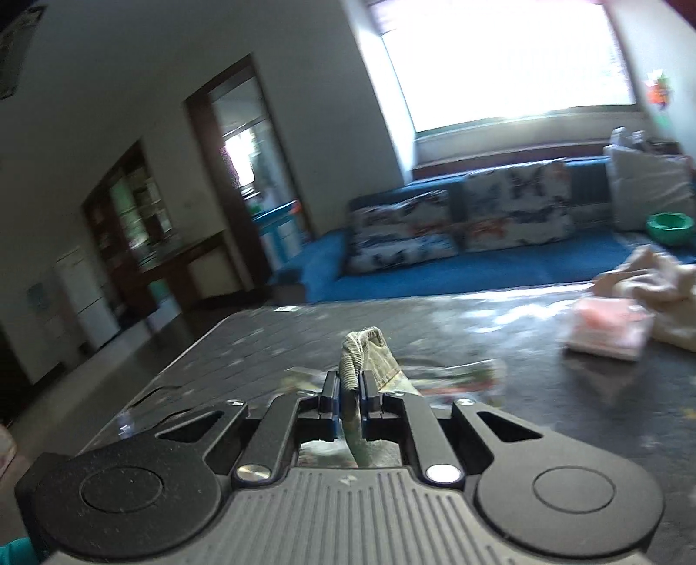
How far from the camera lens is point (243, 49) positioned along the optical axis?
5.960 feet

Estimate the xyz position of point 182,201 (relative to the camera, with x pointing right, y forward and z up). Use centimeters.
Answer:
(-163.2, 276.8, 97.4)

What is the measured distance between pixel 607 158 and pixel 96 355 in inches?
220.86

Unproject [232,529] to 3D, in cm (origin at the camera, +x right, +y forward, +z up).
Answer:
(-1.9, 4.1, -3.8)

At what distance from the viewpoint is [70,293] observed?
3103 mm

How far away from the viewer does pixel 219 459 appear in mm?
63

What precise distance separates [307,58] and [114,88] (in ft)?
8.622

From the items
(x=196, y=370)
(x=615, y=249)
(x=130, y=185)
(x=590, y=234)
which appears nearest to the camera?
(x=196, y=370)

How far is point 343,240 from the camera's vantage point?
6.500ft

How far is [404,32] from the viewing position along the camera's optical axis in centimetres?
199.2

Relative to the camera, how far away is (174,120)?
7.711 ft

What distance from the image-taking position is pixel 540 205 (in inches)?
56.91

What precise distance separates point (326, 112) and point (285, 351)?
73.45 inches

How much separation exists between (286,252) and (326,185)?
1.641m

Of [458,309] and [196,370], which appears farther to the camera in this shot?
[196,370]

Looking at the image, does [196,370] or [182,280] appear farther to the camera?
[182,280]

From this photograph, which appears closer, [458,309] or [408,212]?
[458,309]

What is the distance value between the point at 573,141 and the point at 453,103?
1.014 meters

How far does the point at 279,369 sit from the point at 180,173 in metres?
2.875

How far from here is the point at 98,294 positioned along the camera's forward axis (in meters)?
3.503

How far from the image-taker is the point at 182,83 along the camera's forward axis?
83.47 inches

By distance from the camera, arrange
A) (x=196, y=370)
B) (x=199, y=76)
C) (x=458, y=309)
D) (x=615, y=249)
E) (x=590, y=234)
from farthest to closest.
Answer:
1. (x=199, y=76)
2. (x=590, y=234)
3. (x=615, y=249)
4. (x=196, y=370)
5. (x=458, y=309)

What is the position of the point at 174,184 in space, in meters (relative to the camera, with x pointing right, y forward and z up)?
(-1.719, 2.709, 1.152)
